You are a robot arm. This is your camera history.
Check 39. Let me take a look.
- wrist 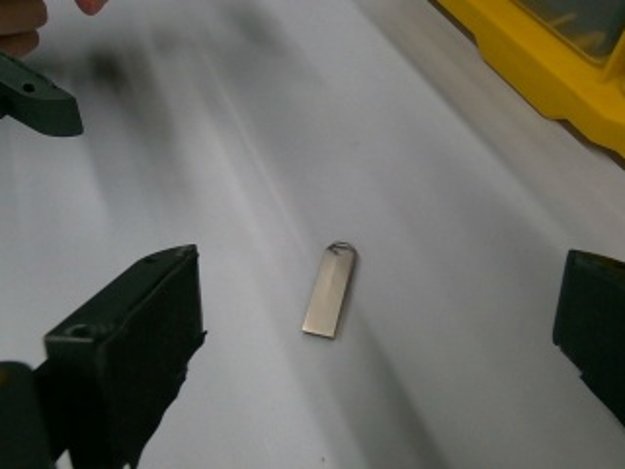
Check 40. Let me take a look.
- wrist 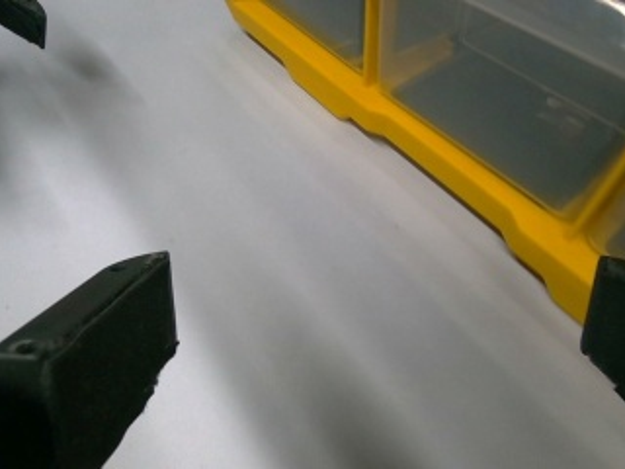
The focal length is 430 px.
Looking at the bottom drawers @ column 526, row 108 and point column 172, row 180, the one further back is point column 172, row 180.
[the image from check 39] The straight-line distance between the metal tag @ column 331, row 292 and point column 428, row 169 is 7 centimetres.
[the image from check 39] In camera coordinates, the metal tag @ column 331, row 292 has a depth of 17 centimetres.
